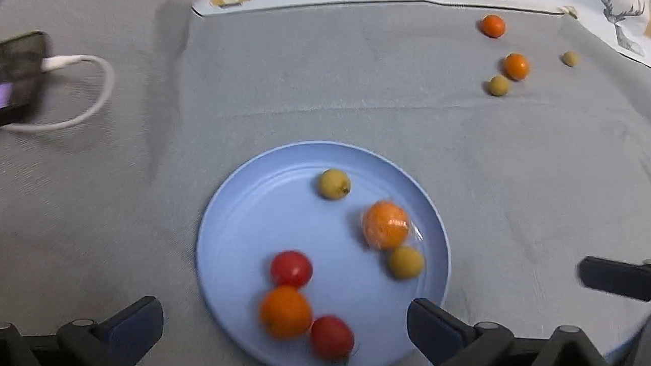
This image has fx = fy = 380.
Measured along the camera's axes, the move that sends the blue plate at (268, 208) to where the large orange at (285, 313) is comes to 0.015 metres to the right, 0.071 metres down and 0.068 metres back.
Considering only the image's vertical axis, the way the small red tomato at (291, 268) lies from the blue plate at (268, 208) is down.
